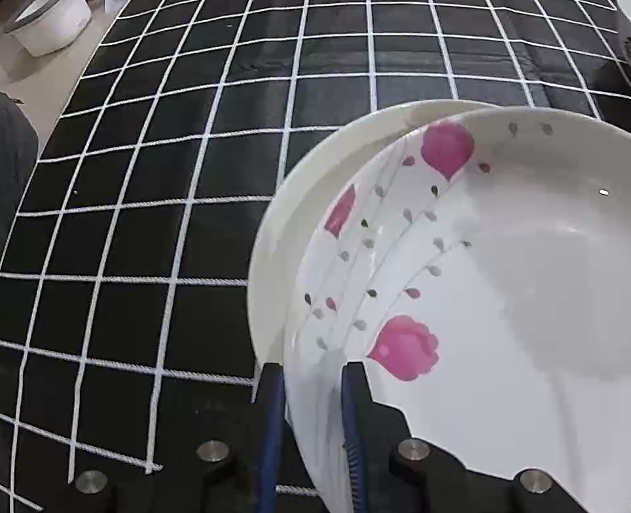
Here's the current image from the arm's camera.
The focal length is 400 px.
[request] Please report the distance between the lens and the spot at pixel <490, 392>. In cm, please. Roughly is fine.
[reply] 13 centimetres
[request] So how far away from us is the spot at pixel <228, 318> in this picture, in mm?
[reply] 187 millimetres
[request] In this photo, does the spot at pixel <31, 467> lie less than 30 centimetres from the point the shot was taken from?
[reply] yes
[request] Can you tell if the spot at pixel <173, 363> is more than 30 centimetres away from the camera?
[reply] no
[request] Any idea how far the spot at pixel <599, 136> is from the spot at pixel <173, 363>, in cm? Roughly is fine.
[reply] 23 centimetres
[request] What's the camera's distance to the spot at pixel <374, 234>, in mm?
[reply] 147 millimetres
